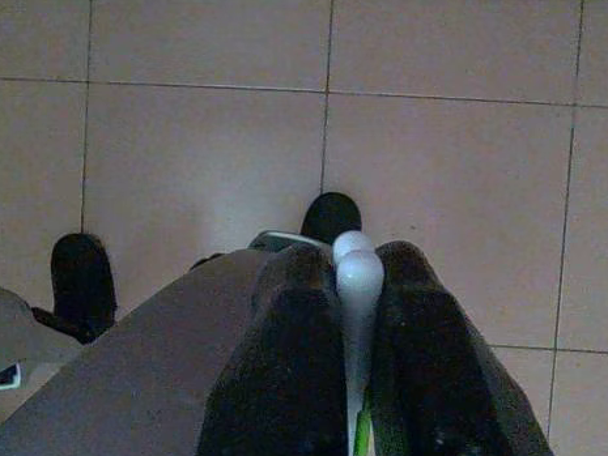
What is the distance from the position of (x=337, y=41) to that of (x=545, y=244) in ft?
1.166

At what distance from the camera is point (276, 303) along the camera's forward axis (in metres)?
0.074

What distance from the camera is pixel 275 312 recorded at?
0.072 metres

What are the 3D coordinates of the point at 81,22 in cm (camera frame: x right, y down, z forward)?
(-27.0, -24.9, 63.6)

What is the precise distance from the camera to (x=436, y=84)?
63.4cm

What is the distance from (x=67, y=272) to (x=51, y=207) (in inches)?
3.47

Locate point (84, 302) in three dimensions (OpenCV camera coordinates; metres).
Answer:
(-0.262, 0.089, 0.623)

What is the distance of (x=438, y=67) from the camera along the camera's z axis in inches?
24.89

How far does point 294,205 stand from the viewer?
2.118 feet

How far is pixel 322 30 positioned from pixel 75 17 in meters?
0.300

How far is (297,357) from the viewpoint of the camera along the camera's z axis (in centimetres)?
6.4

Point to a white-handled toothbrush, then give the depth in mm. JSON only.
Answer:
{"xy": [356, 282], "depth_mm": 81}

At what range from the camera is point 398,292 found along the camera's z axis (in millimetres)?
78

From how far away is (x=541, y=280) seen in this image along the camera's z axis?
0.653 m

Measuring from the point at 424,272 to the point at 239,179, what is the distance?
0.572 meters
